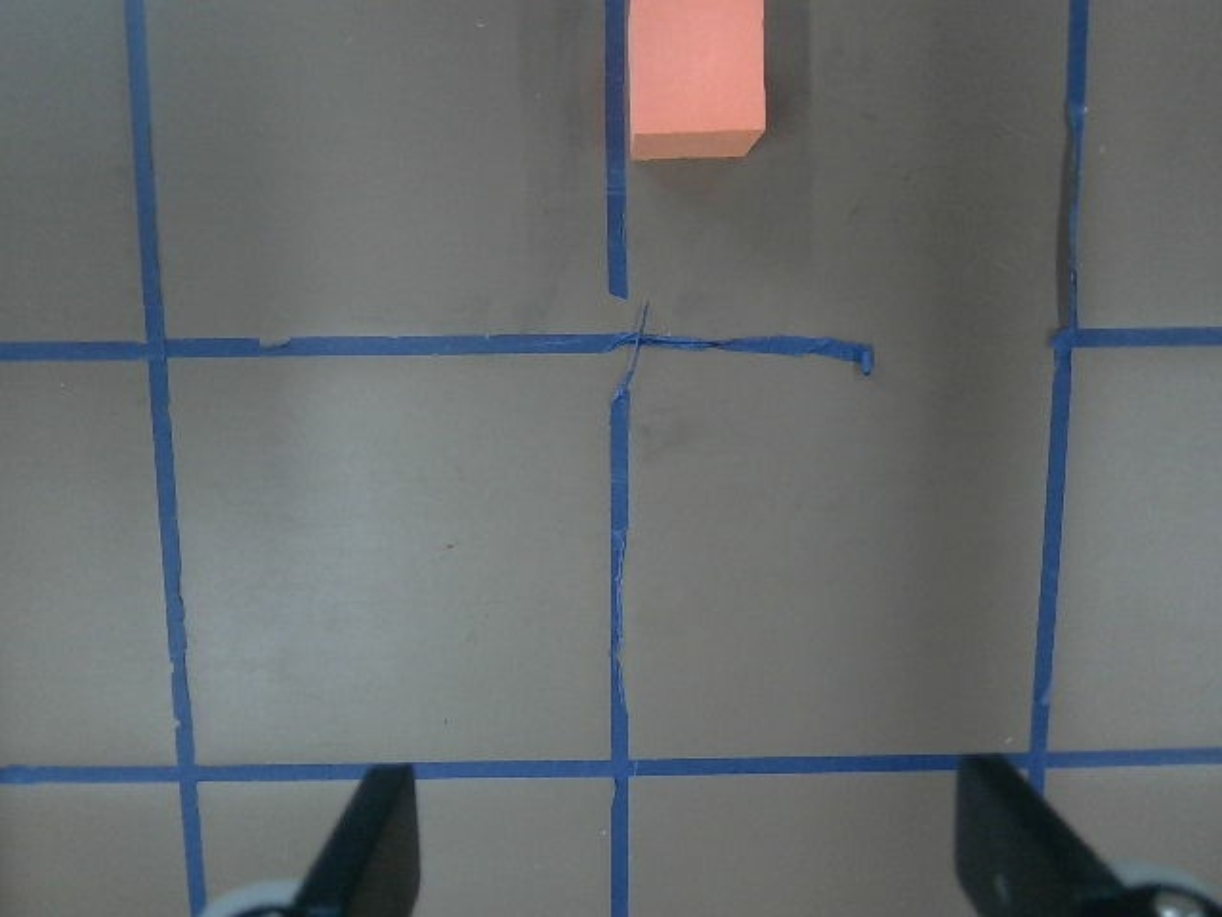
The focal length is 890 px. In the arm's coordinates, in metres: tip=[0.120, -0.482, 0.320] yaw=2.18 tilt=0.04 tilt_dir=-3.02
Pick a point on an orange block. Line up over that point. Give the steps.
Orange block: pixel (694, 48)
Going straight down, the gripper lands at: (631, 524)
Gap right in the image ~ 0.030 m
Gap up in the image ~ 0.225 m
Image right, in the arm's axes = (cos(yaw), sin(yaw)) = (cos(2.18), sin(2.18)) = (-0.572, 0.820)
Image up, in the arm's axes = (-sin(yaw), cos(yaw)) = (-0.820, -0.572)
Move = gap right * image right + gap up * image up = 0.030 * (-0.572, 0.820) + 0.225 * (-0.820, -0.572) = (-0.202, -0.104) m
New position = tip + move = (0.120, -0.482) + (-0.202, -0.104) = (-0.082, -0.586) m
Length of the move = sqrt((-0.202)**2 + (-0.104)**2) = 0.227 m
Lined up before moving (within 0.02 m)? 0.227 >= 0.02, so no
